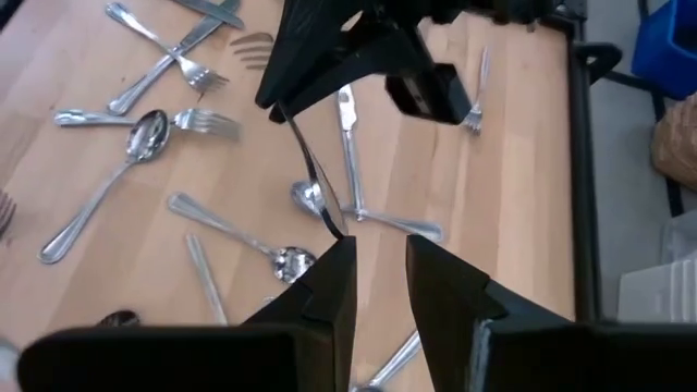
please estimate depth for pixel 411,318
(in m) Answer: 0.373 m
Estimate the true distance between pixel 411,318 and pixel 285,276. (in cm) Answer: 13.9 cm
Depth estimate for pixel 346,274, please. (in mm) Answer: 78 mm
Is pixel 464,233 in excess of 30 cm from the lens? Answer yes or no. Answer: yes
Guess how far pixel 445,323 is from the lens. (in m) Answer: 0.075 m
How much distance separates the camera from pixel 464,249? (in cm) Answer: 41.0 cm
